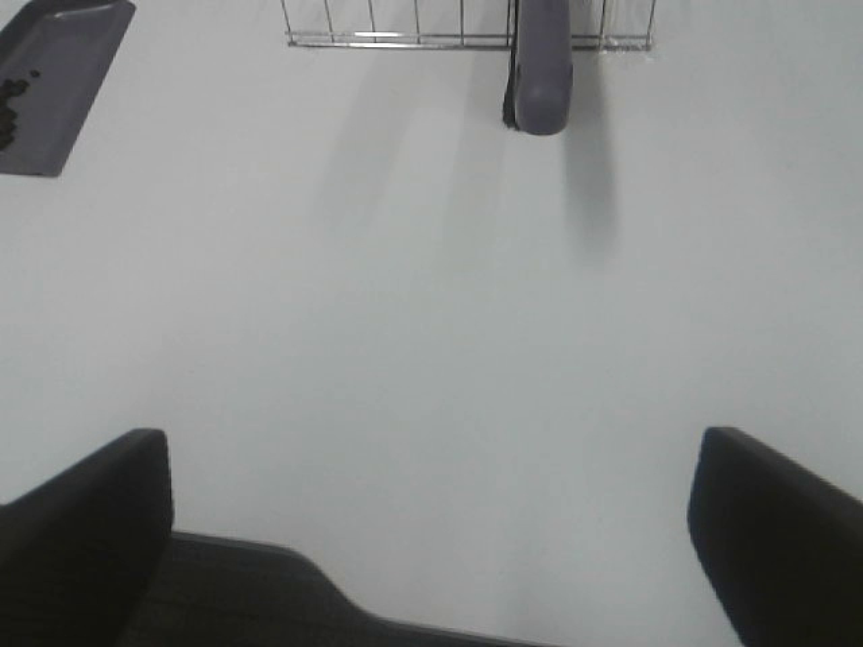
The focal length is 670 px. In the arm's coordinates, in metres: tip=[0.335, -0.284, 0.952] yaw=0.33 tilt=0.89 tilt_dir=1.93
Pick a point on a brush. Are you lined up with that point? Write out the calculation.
Brush: pixel (544, 59)
Spot straight below the gripper: (439, 610)
Error right in the image ≈ 0.052 m
Error up in the image ≈ 0.220 m
Image right, in the arm's axes = (cos(yaw), sin(yaw)) = (cos(0.33), sin(0.33)) = (0.946, 0.324)
Image up, in the arm's axes = (-sin(yaw), cos(yaw)) = (-0.324, 0.946)
Move = error right × image right + error up × image up = 0.052 × (0.946, 0.324) + 0.220 × (-0.324, 0.946) = (-0.022, 0.225) m
New position = tip + move = (0.335, -0.284) + (-0.022, 0.225) = (0.313, -0.059) m
Distance to move = √((-0.022)² + 0.225²) = 0.226 m
Lined up (within 0.02 m)? 0.226 ≥ 0.02, so no
